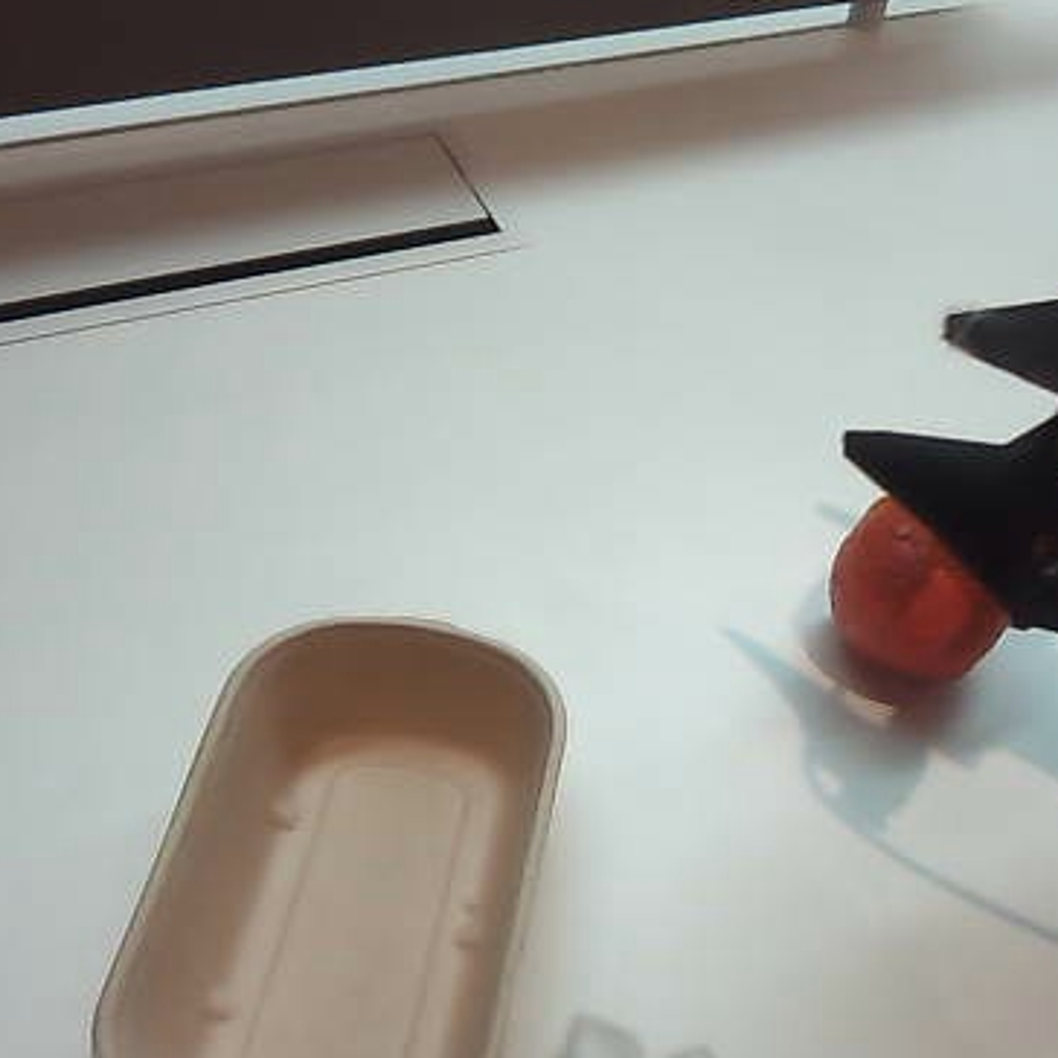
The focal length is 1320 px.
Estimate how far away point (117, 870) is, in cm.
45.2
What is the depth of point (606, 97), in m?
0.796
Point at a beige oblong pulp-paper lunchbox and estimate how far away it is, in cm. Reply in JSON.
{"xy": [303, 1004], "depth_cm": 42.7}
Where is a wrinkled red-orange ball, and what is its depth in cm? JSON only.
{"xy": [911, 611], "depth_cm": 49.3}
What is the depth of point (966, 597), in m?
0.488
